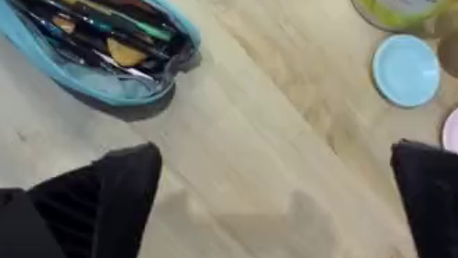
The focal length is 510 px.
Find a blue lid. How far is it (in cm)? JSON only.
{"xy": [404, 62], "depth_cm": 55.6}
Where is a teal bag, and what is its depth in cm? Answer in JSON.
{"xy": [120, 91], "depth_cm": 41.6}
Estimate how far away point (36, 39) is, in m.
0.397
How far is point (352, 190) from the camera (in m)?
0.535
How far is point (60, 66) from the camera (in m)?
0.403
